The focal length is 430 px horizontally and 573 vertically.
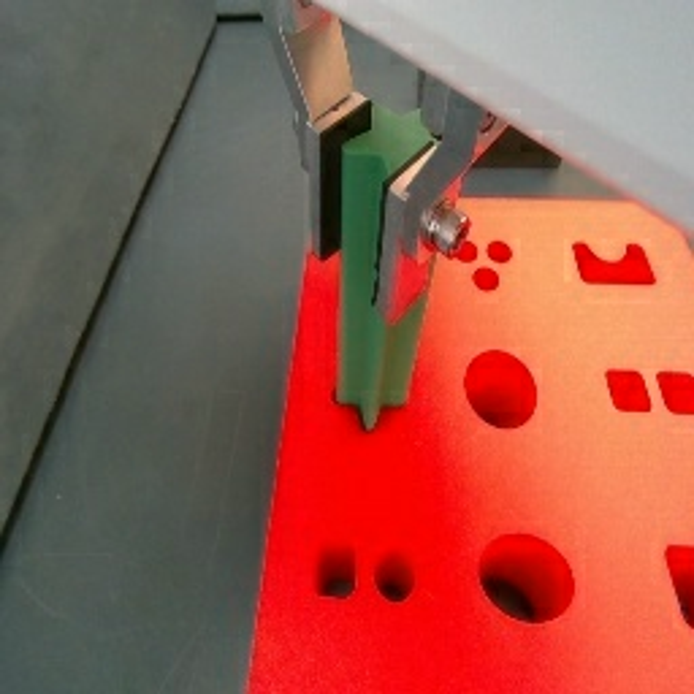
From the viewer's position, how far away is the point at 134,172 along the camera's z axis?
14.78 inches

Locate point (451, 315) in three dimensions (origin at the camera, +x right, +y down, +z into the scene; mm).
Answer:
(63, -14, 236)

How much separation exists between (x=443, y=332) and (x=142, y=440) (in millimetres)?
192

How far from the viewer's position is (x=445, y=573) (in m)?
0.17

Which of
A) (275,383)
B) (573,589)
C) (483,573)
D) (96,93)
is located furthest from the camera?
(96,93)

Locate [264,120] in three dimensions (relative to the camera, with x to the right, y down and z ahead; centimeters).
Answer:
(-7.5, -17.4, 42.8)

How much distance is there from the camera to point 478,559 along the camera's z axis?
0.578ft

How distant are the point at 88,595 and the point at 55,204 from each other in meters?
0.21

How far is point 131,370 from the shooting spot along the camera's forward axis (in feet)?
0.96

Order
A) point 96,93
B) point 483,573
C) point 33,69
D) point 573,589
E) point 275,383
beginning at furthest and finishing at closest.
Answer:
point 96,93, point 33,69, point 275,383, point 483,573, point 573,589

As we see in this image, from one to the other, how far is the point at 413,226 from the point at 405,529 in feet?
0.35

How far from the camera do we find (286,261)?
333 mm

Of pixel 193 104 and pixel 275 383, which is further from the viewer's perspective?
pixel 193 104

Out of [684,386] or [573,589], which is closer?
[573,589]

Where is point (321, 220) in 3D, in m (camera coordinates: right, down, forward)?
(-0.006, -0.032, 0.142)

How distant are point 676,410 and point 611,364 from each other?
0.04 m

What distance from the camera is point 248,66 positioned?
1.579ft

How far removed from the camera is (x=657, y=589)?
167 mm

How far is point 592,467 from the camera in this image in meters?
0.19

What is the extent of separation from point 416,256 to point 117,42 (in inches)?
16.47

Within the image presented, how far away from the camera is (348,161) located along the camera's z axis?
0.13 metres

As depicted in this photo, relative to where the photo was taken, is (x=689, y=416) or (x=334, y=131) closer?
(x=334, y=131)

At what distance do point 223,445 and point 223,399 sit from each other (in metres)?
0.03
